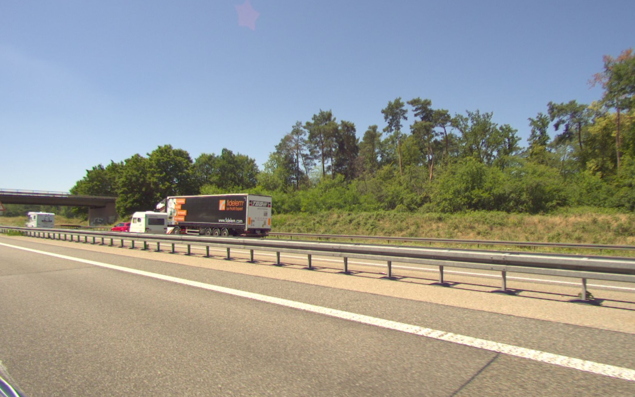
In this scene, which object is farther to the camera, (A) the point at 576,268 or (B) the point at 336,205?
(B) the point at 336,205

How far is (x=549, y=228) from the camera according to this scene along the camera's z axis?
3165 cm

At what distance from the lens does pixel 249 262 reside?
12407mm

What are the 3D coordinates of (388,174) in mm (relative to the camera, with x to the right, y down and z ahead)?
(10673, -3451, 57832)

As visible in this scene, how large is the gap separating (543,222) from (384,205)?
22885 mm

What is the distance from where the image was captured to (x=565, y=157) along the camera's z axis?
201 ft

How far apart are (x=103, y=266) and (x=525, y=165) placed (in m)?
45.8

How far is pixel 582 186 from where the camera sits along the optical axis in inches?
1698

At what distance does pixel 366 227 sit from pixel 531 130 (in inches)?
2036

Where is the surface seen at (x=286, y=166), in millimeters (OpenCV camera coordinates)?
(-5396, -5491, 68879)

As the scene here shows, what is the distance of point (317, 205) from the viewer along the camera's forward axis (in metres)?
50.7

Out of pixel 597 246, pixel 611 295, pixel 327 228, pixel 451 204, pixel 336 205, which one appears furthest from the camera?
pixel 336 205

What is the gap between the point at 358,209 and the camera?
2006 inches

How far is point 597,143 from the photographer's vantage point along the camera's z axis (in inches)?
2140

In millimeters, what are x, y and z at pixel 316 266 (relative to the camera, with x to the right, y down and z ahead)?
(-21, 1967, 11676)

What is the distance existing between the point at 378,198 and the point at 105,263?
46039mm

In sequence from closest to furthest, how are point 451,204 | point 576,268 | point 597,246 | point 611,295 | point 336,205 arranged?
point 576,268
point 611,295
point 597,246
point 451,204
point 336,205

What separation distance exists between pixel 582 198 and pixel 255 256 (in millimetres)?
42610

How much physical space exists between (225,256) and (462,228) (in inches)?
1066

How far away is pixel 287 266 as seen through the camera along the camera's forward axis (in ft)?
37.9

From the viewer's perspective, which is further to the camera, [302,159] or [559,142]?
[302,159]

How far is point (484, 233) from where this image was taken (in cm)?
3379

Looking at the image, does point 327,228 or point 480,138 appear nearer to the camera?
point 327,228
